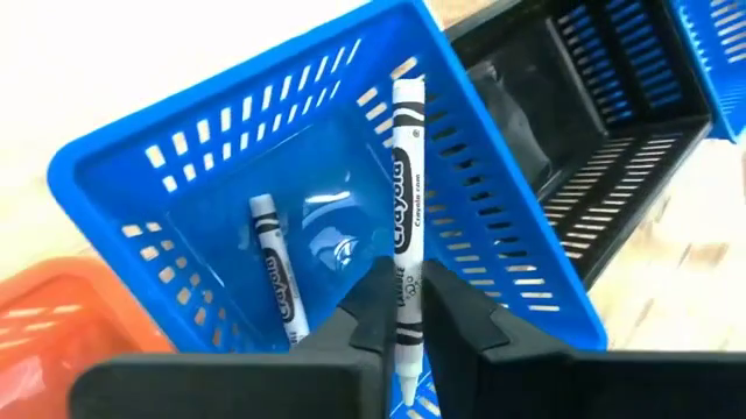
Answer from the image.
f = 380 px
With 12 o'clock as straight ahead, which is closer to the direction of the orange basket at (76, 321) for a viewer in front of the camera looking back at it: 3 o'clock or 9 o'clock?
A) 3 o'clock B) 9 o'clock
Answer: A) 3 o'clock
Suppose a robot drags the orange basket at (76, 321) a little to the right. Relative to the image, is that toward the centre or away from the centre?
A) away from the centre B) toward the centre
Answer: B) toward the centre
